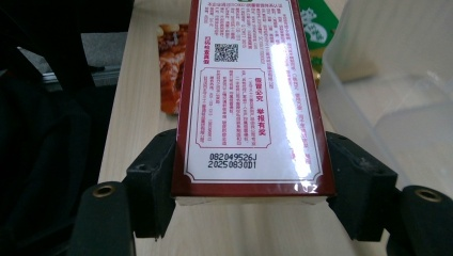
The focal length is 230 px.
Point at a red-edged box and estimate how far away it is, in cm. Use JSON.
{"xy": [252, 158], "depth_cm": 8.2}
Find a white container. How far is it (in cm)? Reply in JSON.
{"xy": [386, 89], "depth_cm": 23.6}
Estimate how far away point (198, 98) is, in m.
0.094
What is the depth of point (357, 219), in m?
0.069
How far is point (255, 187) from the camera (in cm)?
7.9
